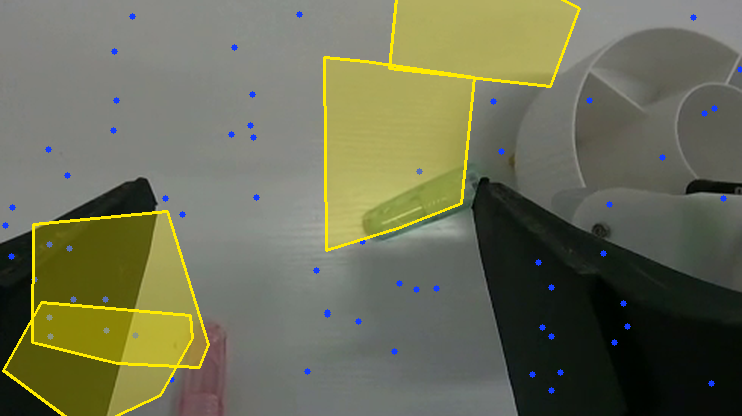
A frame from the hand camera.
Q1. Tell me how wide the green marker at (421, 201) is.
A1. Around 2.5 centimeters.

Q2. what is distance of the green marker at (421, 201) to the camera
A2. Around 38.0 centimeters.

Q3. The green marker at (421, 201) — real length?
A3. Around 8.2 centimeters.

